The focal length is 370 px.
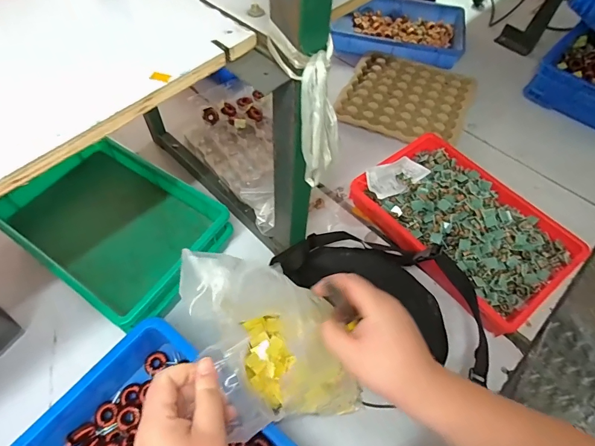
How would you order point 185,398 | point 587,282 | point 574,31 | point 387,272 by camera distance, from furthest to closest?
point 587,282 > point 574,31 > point 387,272 > point 185,398

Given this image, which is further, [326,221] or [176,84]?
[326,221]

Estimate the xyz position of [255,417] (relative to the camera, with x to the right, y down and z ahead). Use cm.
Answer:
(-4.3, 19.7, 36.9)

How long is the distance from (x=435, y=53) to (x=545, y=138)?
16.05 inches

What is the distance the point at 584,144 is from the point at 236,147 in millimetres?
943

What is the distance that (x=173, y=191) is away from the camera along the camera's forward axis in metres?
0.69

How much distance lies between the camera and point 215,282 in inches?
13.78

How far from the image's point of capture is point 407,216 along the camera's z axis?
703mm

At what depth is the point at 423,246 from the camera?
663mm

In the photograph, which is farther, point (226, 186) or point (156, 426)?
point (226, 186)

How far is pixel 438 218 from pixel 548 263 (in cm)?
21.1

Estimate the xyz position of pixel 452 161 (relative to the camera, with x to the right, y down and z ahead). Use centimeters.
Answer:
(32.8, -13.2, 79.3)

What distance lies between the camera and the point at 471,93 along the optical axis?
39.89 inches

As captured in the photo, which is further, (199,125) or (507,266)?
(199,125)

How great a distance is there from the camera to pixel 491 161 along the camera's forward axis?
906 millimetres

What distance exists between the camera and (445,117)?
3.070 ft

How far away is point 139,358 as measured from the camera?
57.1 centimetres

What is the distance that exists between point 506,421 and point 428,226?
0.41 m

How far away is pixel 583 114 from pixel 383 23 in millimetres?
669

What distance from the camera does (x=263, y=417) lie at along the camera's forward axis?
0.38 metres

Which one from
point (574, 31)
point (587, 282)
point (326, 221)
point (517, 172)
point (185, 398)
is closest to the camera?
point (185, 398)

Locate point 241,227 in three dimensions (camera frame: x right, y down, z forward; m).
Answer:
(-0.114, 0.009, 0.732)

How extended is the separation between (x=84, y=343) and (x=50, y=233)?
20.9 cm
